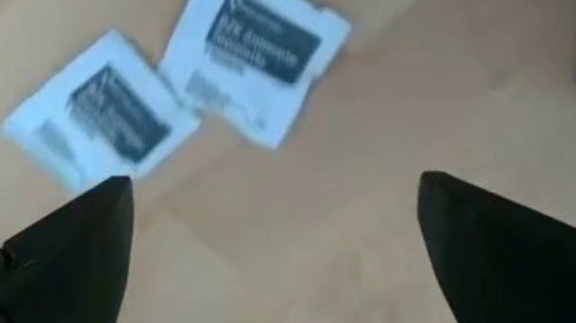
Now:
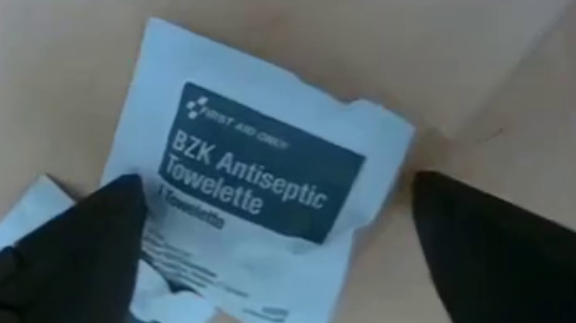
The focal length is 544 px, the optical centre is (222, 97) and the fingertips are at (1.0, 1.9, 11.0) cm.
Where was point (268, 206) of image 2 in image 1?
[267, 61]
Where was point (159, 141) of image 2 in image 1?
[210, 19]
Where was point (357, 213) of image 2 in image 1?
[313, 70]
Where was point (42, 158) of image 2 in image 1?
[121, 15]
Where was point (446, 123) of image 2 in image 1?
[367, 29]
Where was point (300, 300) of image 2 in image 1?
[275, 116]
